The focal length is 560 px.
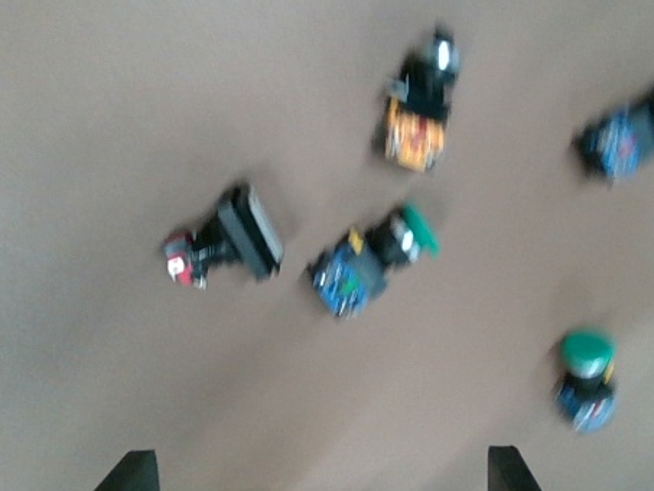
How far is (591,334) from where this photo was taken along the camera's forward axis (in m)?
0.414

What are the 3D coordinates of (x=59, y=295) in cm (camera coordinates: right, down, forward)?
(-15.5, 2.9, 33.3)

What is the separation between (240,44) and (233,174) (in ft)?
0.235

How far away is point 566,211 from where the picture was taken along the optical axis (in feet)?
1.270

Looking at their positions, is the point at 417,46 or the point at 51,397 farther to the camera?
the point at 51,397

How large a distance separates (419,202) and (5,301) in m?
0.253

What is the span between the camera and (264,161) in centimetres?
33.1

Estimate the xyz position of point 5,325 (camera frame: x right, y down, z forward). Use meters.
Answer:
(-0.186, 0.046, 0.332)

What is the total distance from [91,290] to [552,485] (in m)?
0.416

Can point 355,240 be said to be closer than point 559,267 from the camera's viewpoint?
Yes

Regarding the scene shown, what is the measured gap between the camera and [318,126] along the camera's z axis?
1.084 ft

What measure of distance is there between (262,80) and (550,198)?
0.212m

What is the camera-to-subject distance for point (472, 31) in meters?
0.330

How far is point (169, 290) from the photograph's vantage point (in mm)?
346

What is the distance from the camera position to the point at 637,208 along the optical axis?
0.400 m

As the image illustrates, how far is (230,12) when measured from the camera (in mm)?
300

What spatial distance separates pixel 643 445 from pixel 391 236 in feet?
1.156

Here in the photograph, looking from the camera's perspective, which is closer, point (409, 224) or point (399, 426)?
point (409, 224)

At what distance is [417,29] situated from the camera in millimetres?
323

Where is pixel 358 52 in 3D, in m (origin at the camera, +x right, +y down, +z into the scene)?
(0.019, -0.111, 0.321)

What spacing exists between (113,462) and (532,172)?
0.342 meters

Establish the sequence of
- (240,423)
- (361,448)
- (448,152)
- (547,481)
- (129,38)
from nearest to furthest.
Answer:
(129,38) < (448,152) < (240,423) < (361,448) < (547,481)

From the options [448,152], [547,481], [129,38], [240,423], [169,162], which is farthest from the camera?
[547,481]
